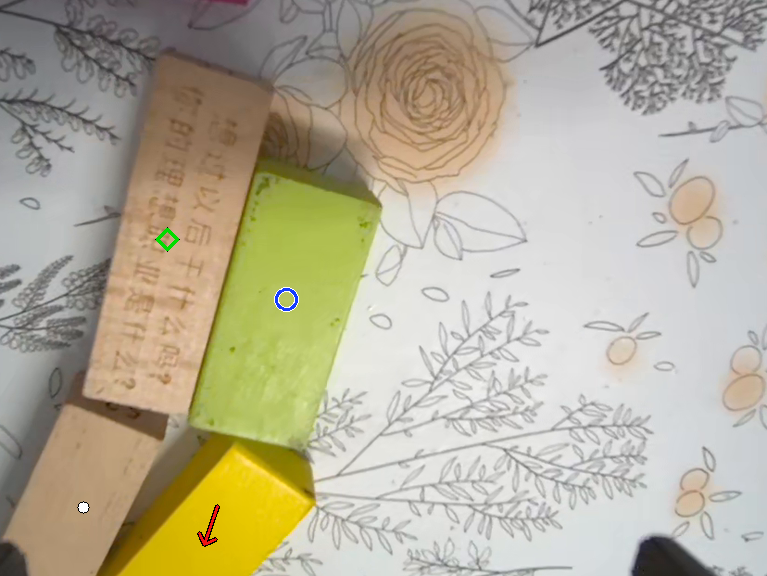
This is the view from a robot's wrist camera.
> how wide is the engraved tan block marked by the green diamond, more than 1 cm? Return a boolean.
true
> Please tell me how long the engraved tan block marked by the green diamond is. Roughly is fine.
8 cm
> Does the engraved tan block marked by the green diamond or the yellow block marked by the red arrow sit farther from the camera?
the yellow block
